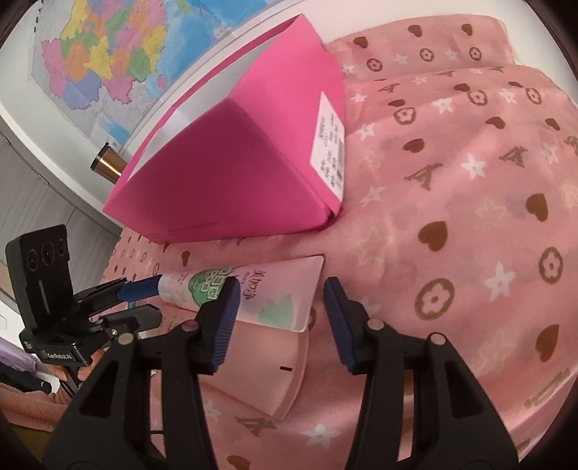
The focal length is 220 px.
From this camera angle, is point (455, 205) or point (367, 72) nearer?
point (455, 205)

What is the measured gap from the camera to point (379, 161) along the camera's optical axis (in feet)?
0.49

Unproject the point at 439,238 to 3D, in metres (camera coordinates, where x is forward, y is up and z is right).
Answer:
(0.099, -0.006, 0.086)

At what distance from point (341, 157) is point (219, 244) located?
0.14 m

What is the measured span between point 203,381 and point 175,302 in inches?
2.80

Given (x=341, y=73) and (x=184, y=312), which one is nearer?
(x=184, y=312)

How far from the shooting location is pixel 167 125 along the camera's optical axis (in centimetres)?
33.6

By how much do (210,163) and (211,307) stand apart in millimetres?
72

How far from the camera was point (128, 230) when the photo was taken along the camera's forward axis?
0.47m

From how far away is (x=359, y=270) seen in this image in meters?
0.12

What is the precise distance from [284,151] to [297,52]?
9.7 cm

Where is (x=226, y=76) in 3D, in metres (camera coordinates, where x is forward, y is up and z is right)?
(0.281, 0.233, -0.084)

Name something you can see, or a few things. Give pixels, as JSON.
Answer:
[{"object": "map", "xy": [108, 62]}]

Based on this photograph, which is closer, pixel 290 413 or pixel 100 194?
pixel 290 413

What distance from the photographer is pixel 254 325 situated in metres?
0.13

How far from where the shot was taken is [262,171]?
109 millimetres

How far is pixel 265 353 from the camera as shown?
11.4 centimetres

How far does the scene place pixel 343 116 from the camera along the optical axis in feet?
0.63
